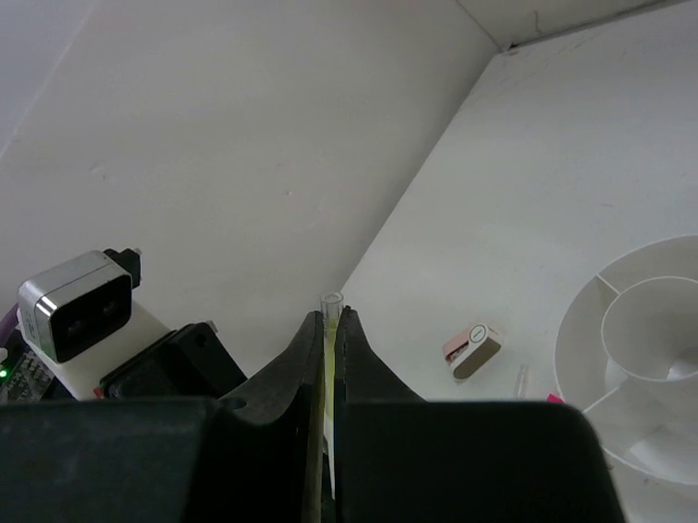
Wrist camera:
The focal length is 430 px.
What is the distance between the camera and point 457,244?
59.0 cm
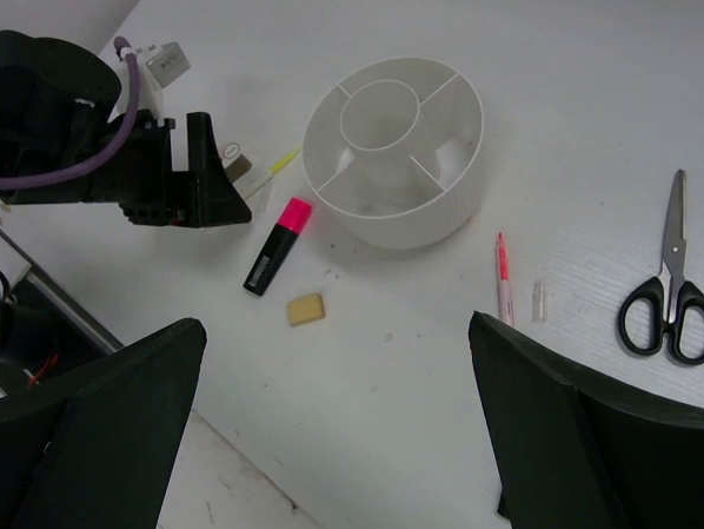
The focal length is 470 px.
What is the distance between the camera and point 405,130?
37.4 cm
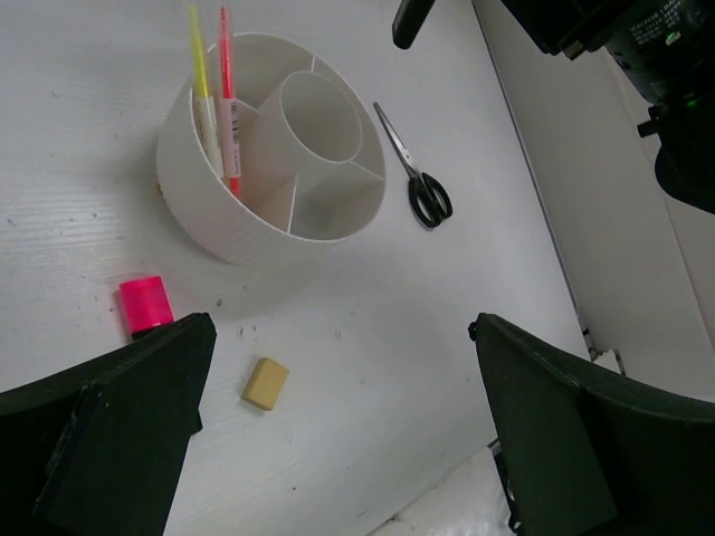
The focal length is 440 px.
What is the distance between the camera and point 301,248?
27.7 cm
